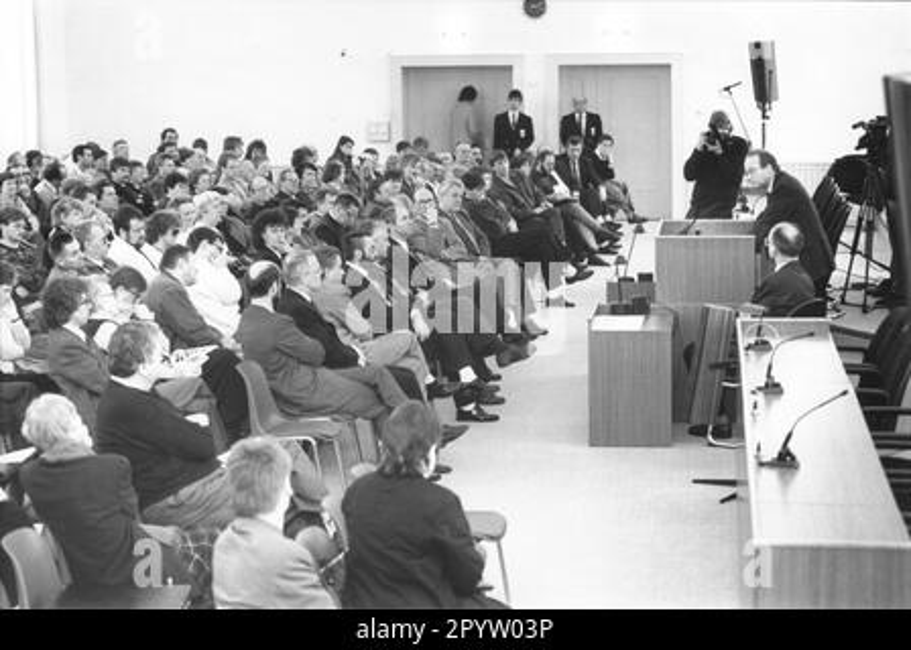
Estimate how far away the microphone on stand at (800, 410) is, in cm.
509.8
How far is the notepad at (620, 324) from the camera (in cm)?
818.8
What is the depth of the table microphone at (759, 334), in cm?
717.4
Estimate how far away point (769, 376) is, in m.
6.27
